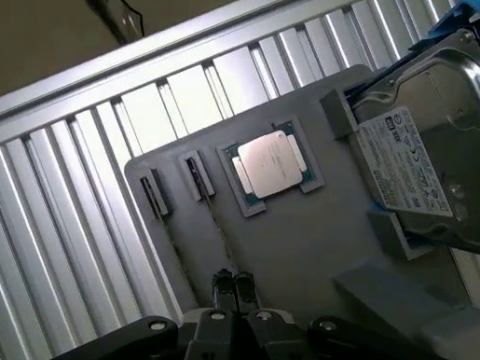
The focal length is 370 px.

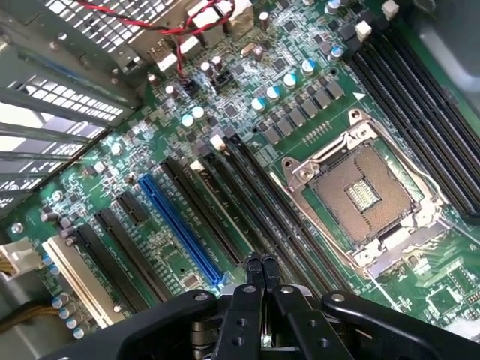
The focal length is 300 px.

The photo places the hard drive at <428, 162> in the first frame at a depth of 18.5 centimetres.
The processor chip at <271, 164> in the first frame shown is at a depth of 26.9 centimetres.
